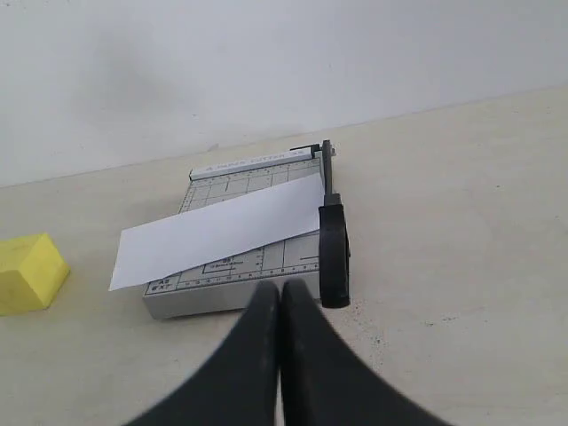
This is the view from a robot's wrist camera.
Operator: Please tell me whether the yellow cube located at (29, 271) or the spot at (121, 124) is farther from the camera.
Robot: The spot at (121, 124) is farther.
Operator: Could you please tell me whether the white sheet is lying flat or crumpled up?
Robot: Lying flat
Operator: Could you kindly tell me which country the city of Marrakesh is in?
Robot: Marrakesh is in Morocco.
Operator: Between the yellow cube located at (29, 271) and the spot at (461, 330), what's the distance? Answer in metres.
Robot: Best guess: 0.426 m.
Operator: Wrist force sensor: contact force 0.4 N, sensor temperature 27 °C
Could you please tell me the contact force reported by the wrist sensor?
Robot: The wrist sensor reports a contact force of 0.4 N.
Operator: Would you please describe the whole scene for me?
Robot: A grey paper cutter with a grid-marked top and a black handle sits on a pale surface, with a white sheet lying across it. A yellow block is at the left edge, and a plain pale wall is behind. The dark shape of a gripper comes up from the bottom of the view.
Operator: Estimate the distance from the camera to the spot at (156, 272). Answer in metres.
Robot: The depth is 0.427 m.
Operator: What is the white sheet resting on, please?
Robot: On the grey board with grid lines
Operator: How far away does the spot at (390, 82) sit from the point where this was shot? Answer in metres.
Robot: About 0.631 m.
